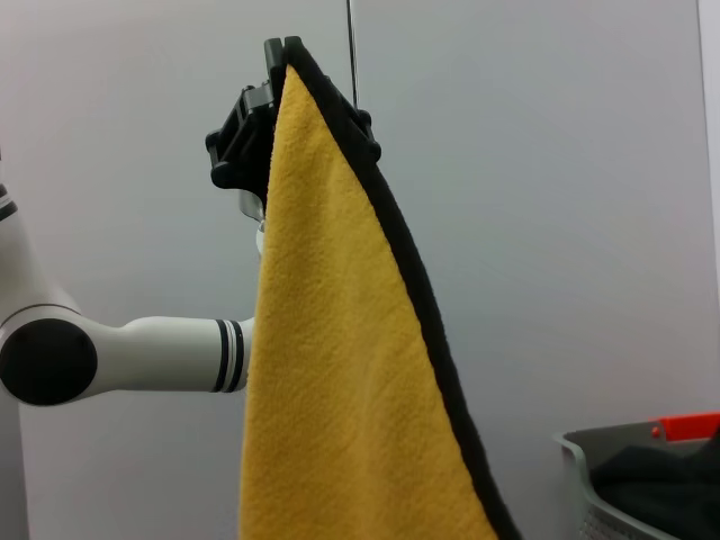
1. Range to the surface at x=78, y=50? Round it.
73 cm
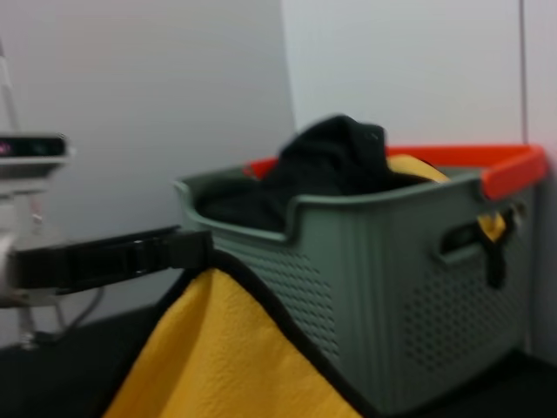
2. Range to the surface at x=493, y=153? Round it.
54 cm
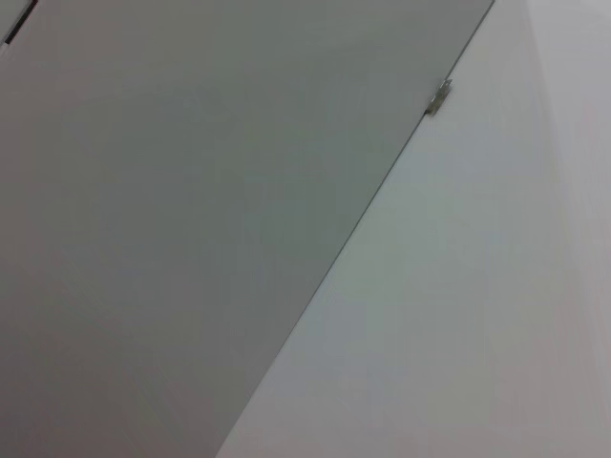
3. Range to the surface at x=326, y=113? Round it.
63 cm
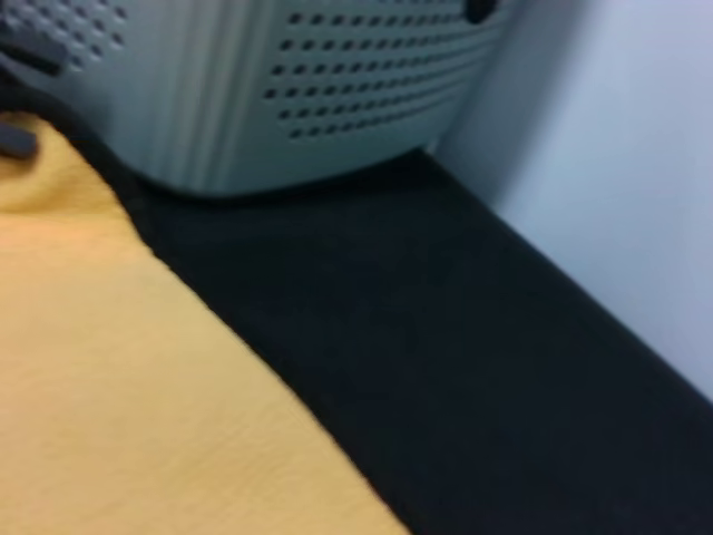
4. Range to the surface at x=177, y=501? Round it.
18 cm
